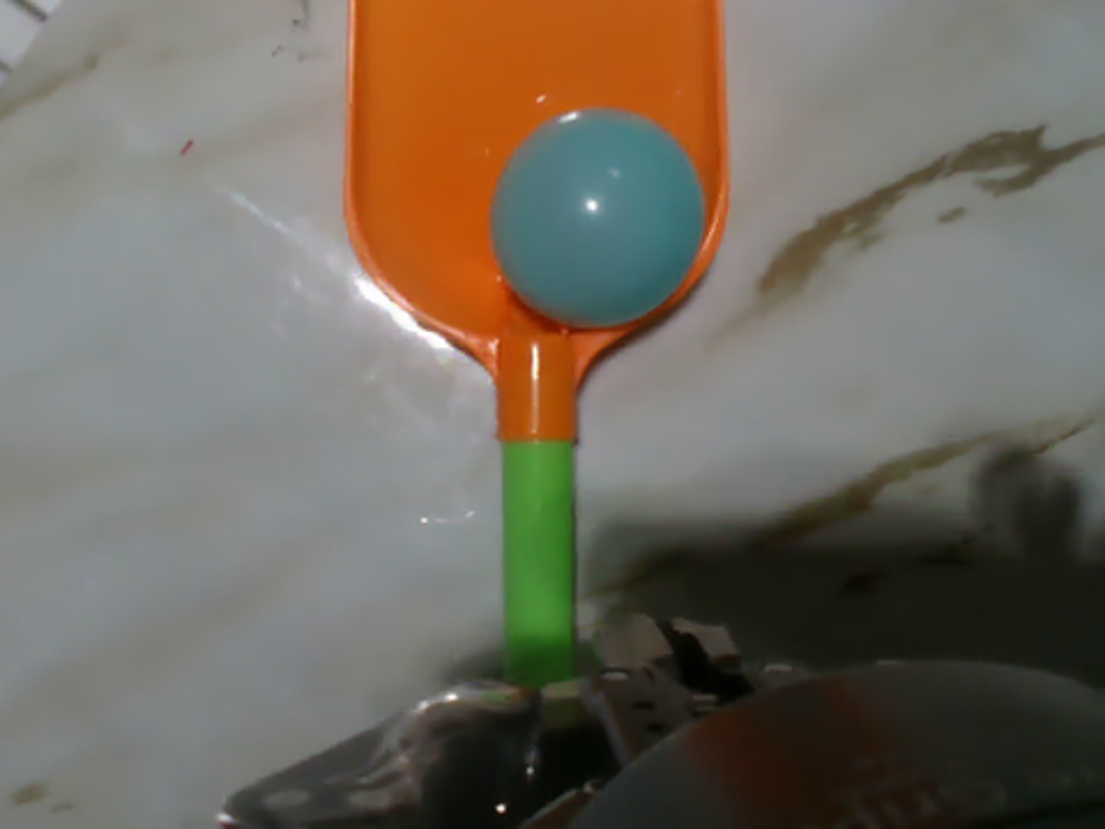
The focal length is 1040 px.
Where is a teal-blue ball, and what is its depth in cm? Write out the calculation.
Location: (597, 196)
Edge pixels: (598, 111), (598, 325)
Size in the image = 325 - 111 = 214 px
Physical size: about 5.2 cm
Distance = focal length * physical size / size in the image = 1040 * 5.2 / 214 = 25.3 cm
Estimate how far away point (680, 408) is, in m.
0.305
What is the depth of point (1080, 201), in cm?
30.3
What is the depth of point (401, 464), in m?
0.306
